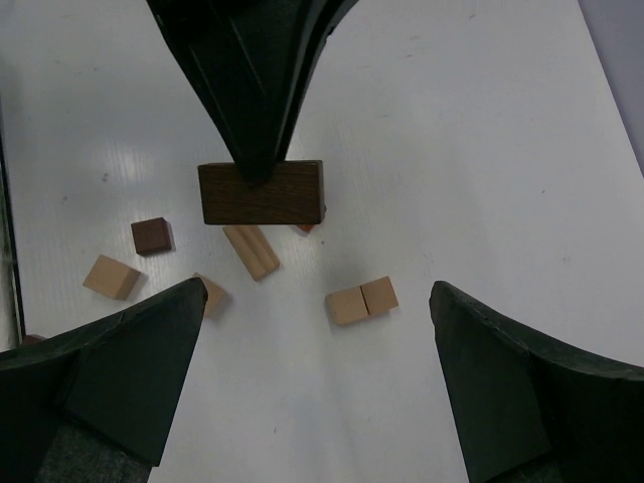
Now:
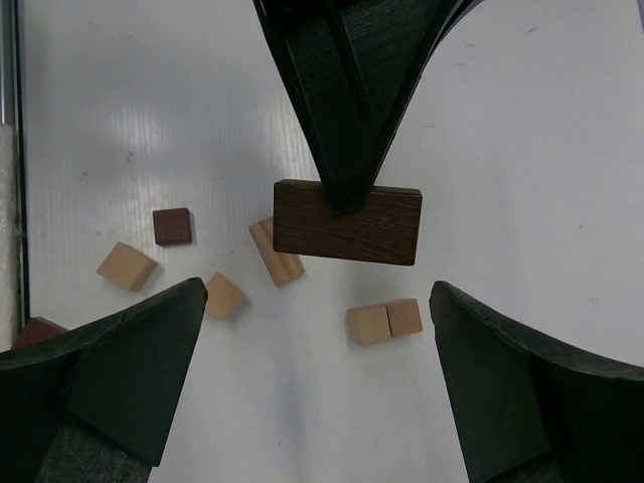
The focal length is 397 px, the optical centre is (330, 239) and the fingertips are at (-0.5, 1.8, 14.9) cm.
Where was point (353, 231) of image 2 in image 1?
[266, 200]
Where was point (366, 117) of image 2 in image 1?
[261, 101]
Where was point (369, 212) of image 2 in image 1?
[277, 182]
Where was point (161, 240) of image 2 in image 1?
[141, 250]
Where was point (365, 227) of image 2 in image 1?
[276, 195]
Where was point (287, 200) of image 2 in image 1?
[211, 179]
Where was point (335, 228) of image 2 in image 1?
[251, 198]
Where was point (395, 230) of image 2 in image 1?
[301, 195]
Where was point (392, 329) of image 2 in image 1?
[369, 307]
